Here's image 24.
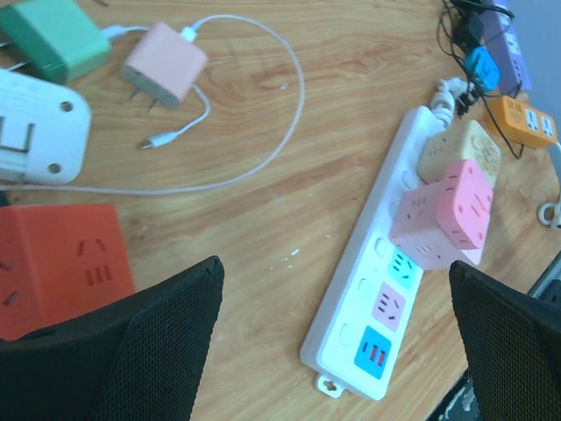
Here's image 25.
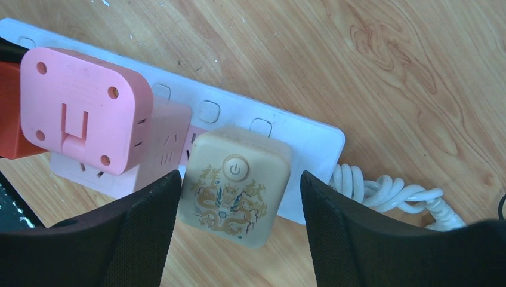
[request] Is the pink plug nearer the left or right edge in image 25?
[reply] Left
